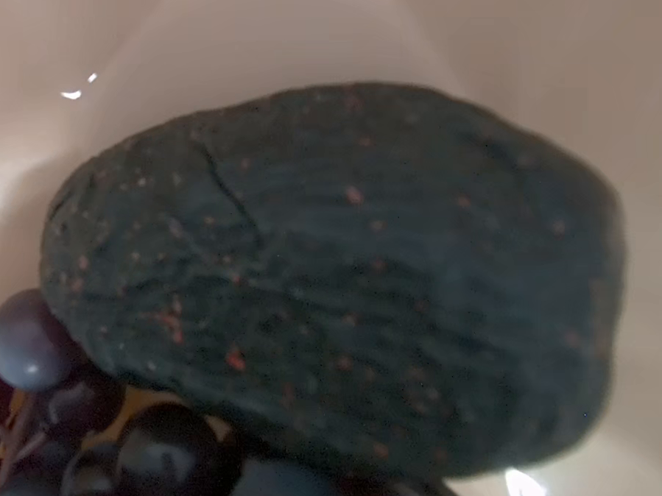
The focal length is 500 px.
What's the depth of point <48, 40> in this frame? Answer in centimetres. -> 7.1 centimetres or so.
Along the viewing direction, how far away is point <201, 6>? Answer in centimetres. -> It's roughly 7.2 centimetres from the lens.
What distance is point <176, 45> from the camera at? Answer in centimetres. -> It's 7.5 centimetres away.
